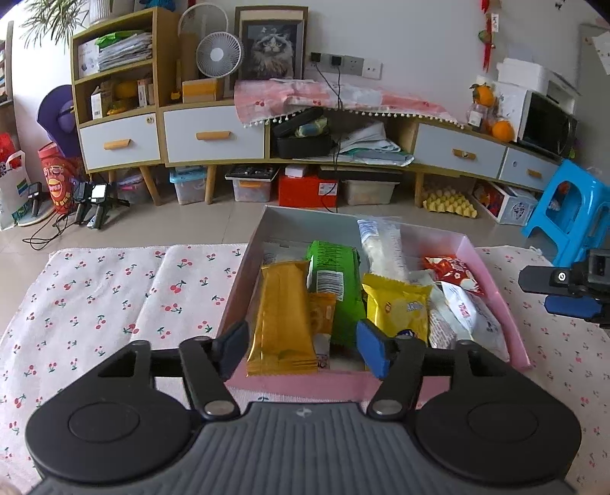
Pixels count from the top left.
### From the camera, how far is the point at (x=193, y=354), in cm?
8.5cm.

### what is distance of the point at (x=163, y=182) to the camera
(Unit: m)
1.063m.

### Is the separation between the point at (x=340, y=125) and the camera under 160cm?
Yes.

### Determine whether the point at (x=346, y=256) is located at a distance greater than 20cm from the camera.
Yes.

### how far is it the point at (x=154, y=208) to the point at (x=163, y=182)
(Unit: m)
0.116m.

